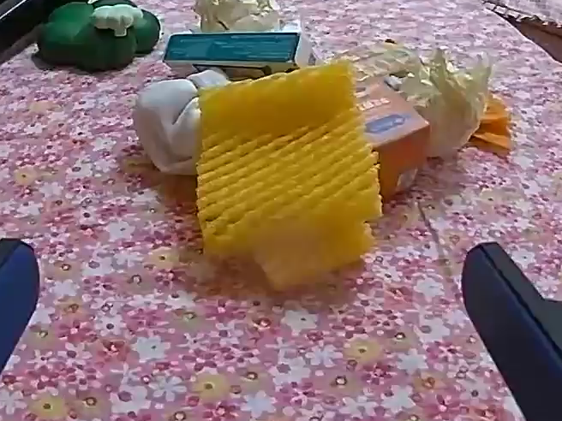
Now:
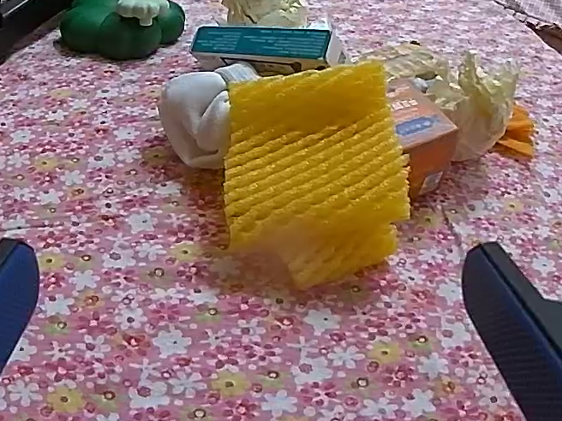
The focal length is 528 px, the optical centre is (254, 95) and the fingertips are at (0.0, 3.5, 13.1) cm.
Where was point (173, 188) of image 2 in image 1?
[150, 196]
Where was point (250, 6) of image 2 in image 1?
[222, 12]
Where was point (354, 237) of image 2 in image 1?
[328, 236]
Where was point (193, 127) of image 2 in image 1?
[167, 135]
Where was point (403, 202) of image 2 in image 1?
[374, 199]
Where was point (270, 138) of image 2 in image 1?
[241, 142]
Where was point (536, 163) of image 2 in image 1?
[515, 155]
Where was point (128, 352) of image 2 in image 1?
[109, 358]
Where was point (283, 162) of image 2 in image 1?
[254, 165]
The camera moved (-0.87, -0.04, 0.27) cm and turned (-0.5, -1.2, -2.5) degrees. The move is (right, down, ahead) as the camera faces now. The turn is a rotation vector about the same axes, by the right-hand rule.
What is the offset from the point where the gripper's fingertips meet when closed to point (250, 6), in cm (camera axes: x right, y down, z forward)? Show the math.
Match in image 1: (222, 12)
Lens distortion: small
With the camera's turn undone = (222, 12) rotated by (0.5, 1.2, 2.5) degrees = (237, 6)
Shift in x = 237 - 250 = -13 px
Pixels from centre = 237 - 254 = -17 px
Depth = (focal length * move right - pixels from centre * move ahead) / shift = (528 * (-0.87) - (-17) * 0.27) / (-13) = (-459.36 - (-4.59)) / (-13) = -454.77 / (-13) = 35.0 cm
Right of the camera = (x - centre x) * depth / focal length = (250 - 254) * 35.0 / 528 = -0.3 cm
Down from the camera = (y - centre y) * depth / focal length = (6 - 95) * 35.0 / 528 = -5.9 cm
From the fingertips = (right, down, depth) - fingertips = (-0.3, -5.9, 35.0) - (0.0, 3.5, 13.1) = (-0.3, -9.4, 21.9) cm
Between the fingers? no
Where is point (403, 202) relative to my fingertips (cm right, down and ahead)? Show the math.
Match in image 1: (374, 199)
Lens distortion: too large to triangulate
Depth by eye: about 20.7 cm
Right of the camera: about 6.1 cm
Down from the camera: about 4.4 cm
From the fingertips = (right, down, depth) - fingertips = (6.1, 4.4, 20.7) - (0.0, 3.5, 13.1) = (6.1, 0.9, 7.6) cm
Between the fingers? no
